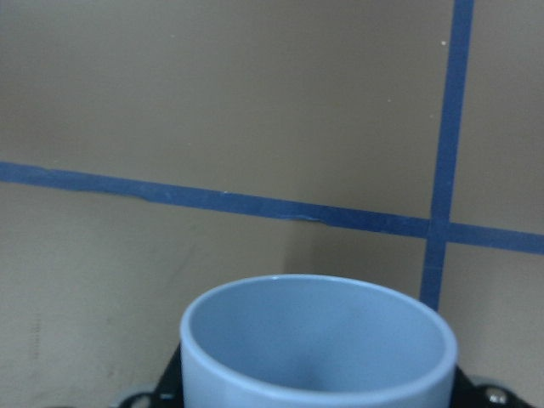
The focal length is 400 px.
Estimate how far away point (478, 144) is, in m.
0.19
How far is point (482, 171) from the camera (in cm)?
19.2
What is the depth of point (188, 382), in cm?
11.1
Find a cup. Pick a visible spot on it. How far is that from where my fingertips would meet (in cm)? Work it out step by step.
Where the fingertips would meet: at (303, 347), depth ≈ 16.0 cm
Cup: at (278, 340), depth ≈ 15.0 cm
Ahead = object depth - fingertip depth = 15.0 - 16.0 = -1.0 cm
Right of the fingertips ≈ -1.0 cm
Down from the fingertips ≈ -0.6 cm
Distance = √(ahead² + right² + down²) = √((-1.0)² + (-1.0)² + (-0.6)²) = 1.5 cm
